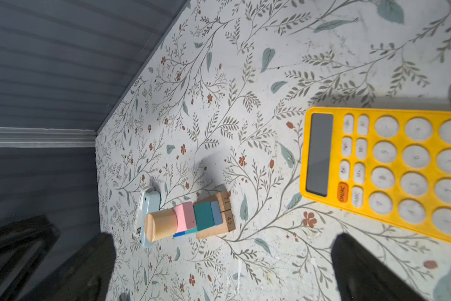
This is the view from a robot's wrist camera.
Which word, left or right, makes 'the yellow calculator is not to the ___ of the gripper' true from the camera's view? Left.
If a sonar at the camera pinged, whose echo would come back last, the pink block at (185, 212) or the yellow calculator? The pink block.
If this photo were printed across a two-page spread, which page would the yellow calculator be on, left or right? Right.
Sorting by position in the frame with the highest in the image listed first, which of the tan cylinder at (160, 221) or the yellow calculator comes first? The yellow calculator.
